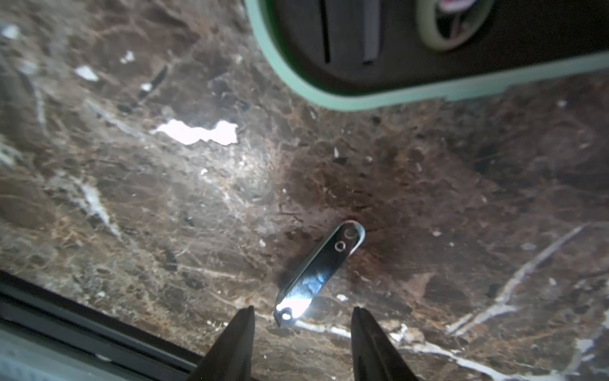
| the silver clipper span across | 13 millimetres |
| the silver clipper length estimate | 59 millimetres |
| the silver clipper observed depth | 95 millimetres |
